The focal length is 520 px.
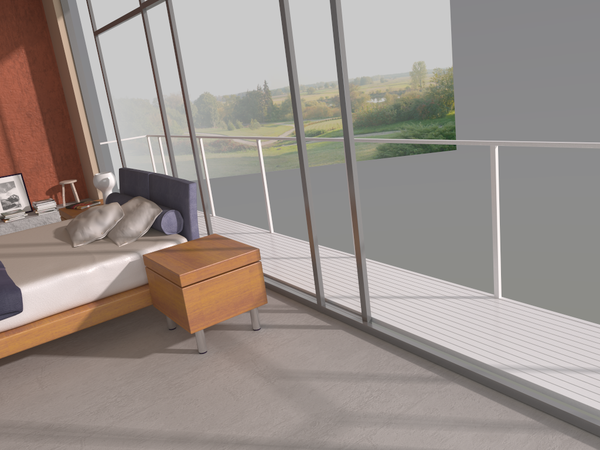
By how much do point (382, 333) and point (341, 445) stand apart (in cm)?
94

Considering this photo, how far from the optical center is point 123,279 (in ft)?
11.8

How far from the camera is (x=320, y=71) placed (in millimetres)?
22989

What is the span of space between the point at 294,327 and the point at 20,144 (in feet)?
18.6

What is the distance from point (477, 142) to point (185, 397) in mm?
2252

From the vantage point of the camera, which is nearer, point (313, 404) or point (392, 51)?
point (313, 404)

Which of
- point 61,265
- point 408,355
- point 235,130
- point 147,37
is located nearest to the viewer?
point 408,355

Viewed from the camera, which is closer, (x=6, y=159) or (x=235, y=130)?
(x=6, y=159)

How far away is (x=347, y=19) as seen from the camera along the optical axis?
73.3 feet

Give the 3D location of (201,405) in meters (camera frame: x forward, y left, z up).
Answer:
(2.74, 0.52, -0.95)

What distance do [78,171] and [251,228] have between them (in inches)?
138

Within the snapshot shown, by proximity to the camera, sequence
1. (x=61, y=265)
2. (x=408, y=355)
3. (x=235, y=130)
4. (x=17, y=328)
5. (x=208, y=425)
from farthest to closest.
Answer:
(x=235, y=130) → (x=61, y=265) → (x=17, y=328) → (x=408, y=355) → (x=208, y=425)

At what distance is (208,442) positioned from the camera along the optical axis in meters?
2.44

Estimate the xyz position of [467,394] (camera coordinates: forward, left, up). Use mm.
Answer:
(2547, -820, -829)

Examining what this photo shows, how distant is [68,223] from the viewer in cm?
446

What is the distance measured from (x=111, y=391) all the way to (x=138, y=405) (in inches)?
10.7

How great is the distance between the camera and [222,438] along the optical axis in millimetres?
2454

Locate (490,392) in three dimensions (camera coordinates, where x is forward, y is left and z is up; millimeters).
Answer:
(2532, -927, -818)

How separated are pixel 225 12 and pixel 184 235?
20.8 meters

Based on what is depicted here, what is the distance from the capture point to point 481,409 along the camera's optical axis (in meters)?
2.42

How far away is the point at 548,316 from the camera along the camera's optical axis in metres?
3.03

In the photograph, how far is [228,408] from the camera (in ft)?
8.80

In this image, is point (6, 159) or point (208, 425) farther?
point (6, 159)
